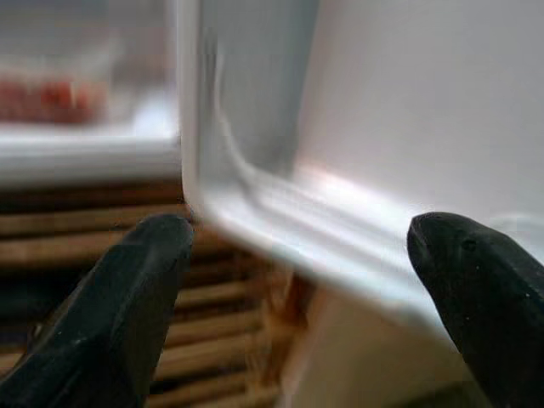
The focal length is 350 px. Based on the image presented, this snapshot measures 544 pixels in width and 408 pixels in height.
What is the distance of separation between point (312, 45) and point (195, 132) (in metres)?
0.065

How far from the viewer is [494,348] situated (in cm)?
6.9

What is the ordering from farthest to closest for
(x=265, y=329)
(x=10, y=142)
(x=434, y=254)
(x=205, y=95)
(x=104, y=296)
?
(x=265, y=329), (x=10, y=142), (x=205, y=95), (x=434, y=254), (x=104, y=296)

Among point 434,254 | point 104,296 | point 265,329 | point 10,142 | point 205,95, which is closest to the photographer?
point 104,296

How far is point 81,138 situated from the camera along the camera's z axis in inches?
10.26

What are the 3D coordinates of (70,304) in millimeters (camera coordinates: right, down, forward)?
(-36, 18, 60)

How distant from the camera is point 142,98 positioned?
11.81 inches

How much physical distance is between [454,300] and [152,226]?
75 mm

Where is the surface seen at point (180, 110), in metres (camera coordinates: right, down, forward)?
(-0.040, -0.039, 0.147)

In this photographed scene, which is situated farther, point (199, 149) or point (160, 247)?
point (199, 149)

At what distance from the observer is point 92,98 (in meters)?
0.279

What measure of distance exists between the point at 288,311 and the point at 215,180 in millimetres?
266

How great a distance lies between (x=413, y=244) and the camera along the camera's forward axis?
0.099 metres

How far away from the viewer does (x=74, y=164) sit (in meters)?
0.269

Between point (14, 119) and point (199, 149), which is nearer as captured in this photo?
point (199, 149)

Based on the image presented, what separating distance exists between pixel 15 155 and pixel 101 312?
0.265 m

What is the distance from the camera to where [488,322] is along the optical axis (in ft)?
0.229

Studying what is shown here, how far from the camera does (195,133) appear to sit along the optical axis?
0.151 m

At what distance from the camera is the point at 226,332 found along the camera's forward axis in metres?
0.399

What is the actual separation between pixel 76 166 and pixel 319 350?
0.334 m

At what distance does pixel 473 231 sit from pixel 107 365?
0.079 meters

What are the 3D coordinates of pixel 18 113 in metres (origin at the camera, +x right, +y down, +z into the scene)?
(-0.198, -0.068, 0.262)

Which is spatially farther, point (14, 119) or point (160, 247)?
point (14, 119)
